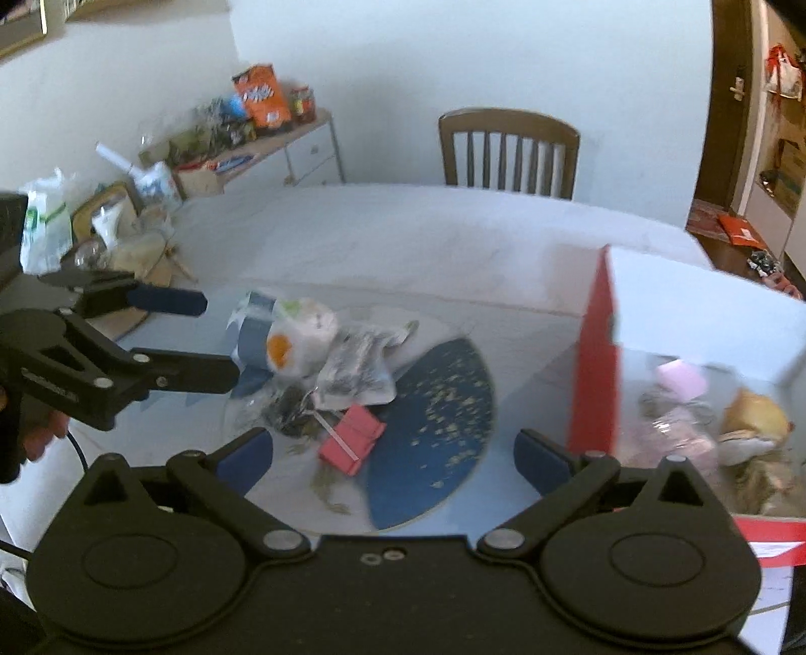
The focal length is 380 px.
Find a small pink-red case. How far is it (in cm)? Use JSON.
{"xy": [352, 438], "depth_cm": 27.8}
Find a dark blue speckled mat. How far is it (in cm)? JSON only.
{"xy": [438, 429], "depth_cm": 29.5}
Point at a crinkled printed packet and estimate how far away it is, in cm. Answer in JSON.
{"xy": [360, 370], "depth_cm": 32.8}
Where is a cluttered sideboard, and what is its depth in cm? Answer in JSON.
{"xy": [262, 150], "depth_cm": 93.8}
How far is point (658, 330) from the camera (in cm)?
28.8
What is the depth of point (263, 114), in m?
1.017
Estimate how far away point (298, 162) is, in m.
1.067
